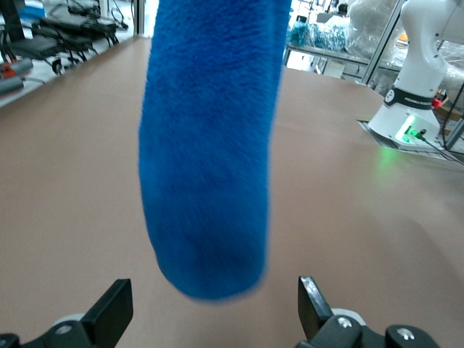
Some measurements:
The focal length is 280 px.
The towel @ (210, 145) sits 3 in from the gripper's fingertips.
